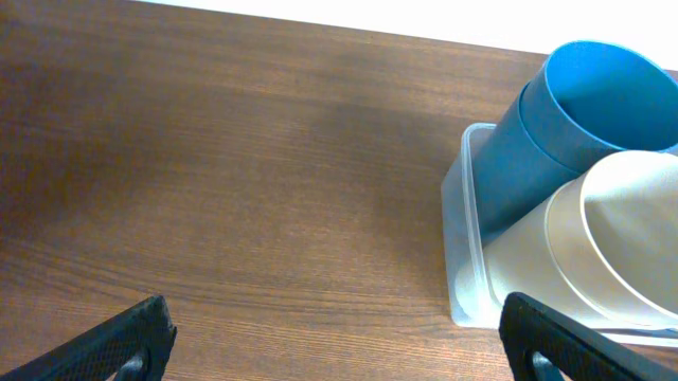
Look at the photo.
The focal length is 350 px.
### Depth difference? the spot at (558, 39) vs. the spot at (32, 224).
153 mm

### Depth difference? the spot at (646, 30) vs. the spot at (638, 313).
311 mm

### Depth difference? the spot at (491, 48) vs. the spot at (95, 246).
173 mm

